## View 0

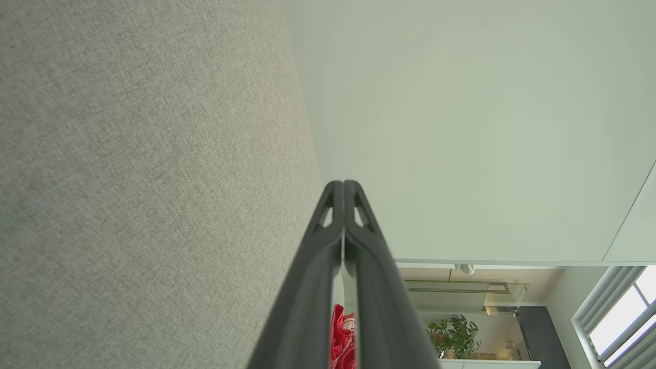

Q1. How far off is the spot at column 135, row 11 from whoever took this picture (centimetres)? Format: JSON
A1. {"estimate_cm": 14.1}

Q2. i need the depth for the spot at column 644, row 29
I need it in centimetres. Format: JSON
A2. {"estimate_cm": 54.9}

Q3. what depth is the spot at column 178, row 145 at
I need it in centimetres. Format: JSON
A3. {"estimate_cm": 17.0}

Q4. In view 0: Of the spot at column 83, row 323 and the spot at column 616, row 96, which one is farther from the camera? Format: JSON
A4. {"estimate": "spot at column 616, row 96"}

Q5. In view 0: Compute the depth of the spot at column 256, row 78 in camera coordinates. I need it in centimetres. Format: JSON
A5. {"estimate_cm": 25.3}

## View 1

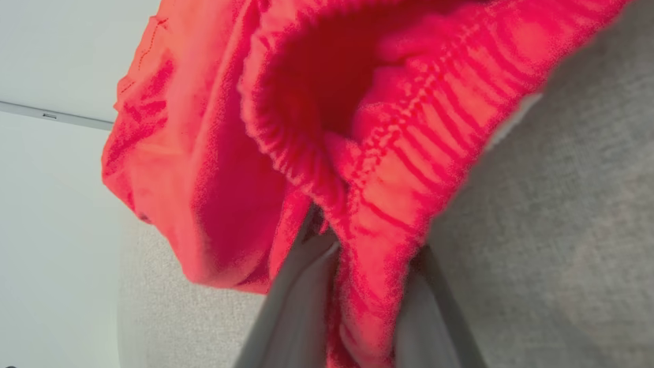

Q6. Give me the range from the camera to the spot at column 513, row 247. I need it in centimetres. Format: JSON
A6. {"estimate_cm": 8.4}

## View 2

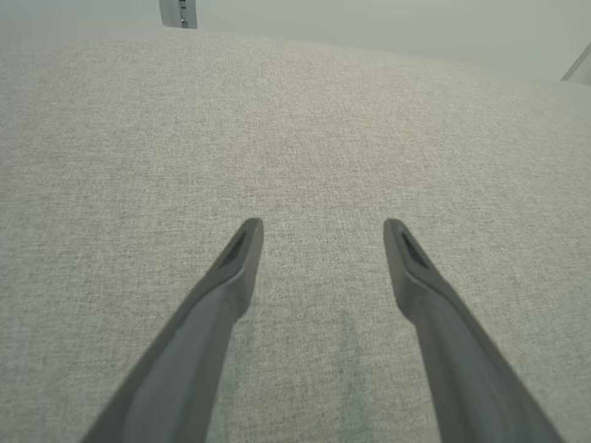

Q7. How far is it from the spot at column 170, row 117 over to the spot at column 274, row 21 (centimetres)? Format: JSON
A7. {"estimate_cm": 49.0}

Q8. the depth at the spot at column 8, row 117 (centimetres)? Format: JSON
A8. {"estimate_cm": 18.3}

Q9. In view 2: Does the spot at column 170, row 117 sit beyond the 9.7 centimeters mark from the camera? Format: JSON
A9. {"estimate": true}

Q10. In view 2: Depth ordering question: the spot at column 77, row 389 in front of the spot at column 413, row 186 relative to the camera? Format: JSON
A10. {"estimate": true}

